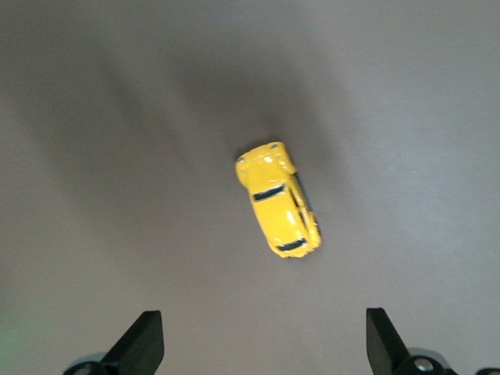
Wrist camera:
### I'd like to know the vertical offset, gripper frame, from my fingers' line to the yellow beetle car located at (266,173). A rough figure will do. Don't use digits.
fifty-seven millimetres up

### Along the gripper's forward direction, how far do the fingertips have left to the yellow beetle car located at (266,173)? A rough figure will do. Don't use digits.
one hundred twenty-four millimetres

